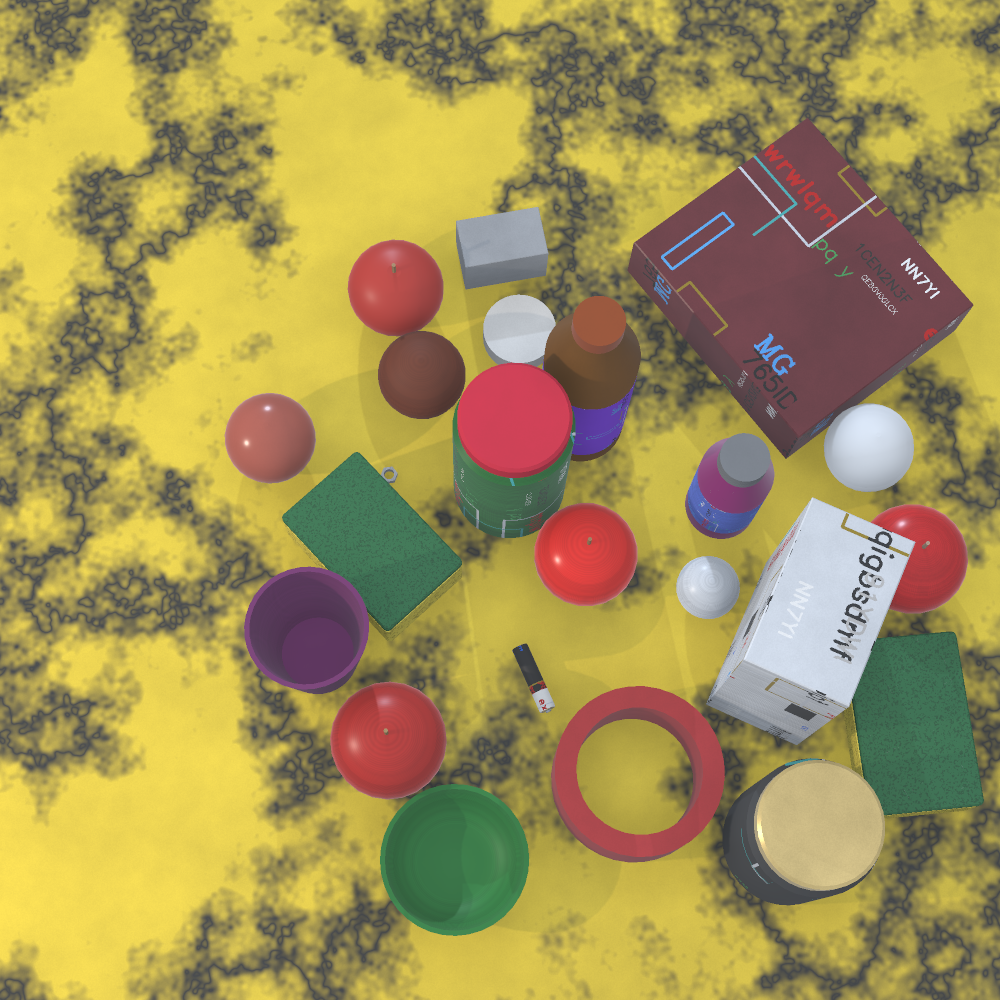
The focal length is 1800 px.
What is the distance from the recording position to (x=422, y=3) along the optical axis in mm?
1266

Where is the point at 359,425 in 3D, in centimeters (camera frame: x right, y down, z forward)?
(-9.2, -4.9, 118.4)

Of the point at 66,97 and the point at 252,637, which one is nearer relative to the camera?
the point at 252,637

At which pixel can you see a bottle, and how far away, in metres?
(595, 371), 1.038 metres

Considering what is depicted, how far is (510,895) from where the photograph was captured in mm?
1086

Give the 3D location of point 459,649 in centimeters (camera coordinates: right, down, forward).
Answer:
(-2.6, 9.5, 114.6)

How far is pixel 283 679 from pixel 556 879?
212 millimetres

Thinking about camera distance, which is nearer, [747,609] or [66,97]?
[747,609]

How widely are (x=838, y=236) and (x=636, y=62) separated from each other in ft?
0.661

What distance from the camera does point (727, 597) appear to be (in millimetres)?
1123

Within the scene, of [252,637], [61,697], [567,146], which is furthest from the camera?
[567,146]

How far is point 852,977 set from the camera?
1098 millimetres

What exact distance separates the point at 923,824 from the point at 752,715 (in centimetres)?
13.0

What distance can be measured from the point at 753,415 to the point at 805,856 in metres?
0.315

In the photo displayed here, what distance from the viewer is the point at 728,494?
3.566 ft

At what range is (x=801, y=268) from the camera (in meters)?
1.167

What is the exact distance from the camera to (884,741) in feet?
3.612

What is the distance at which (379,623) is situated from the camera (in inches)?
43.68

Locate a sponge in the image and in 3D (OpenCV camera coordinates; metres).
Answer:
(914, 727), at (0.254, 0.139, 1.104)
